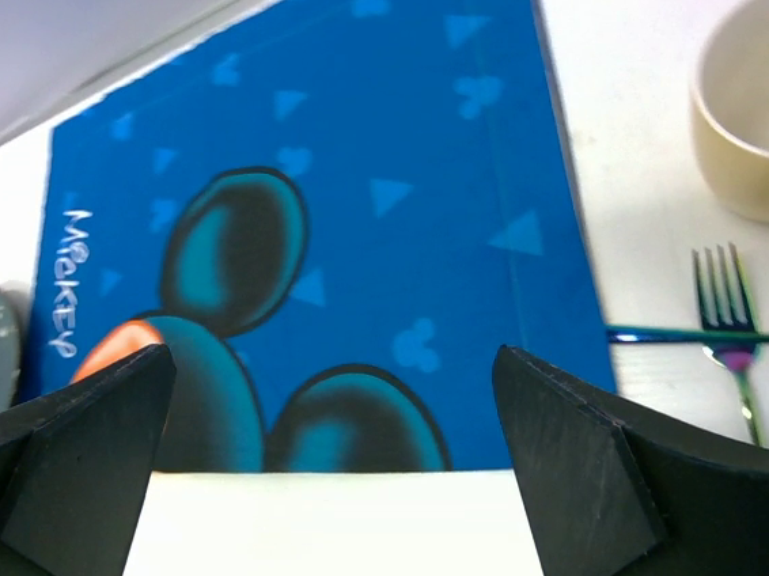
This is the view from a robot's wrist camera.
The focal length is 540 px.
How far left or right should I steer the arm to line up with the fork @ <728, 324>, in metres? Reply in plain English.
For the fingers to line up with the fork @ <728, 324>, the hand should shift 0.20 metres to the right.
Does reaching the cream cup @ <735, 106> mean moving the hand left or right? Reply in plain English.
To center on the cream cup @ <735, 106>, the arm must translate right.
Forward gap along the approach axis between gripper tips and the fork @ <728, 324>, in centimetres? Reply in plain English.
Looking down the gripper's axis, the fingertips are behind the fork @ <728, 324> by 8 centimetres.
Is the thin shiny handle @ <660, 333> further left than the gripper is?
No
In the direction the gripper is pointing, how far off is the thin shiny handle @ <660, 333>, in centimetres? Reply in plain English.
Moving straight along its axis, the tool tip reaches the level of the thin shiny handle @ <660, 333> after 8 centimetres.
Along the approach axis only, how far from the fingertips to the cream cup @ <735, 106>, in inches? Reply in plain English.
The approach-axis offset between the TCP and the cream cup @ <735, 106> is 6 inches.
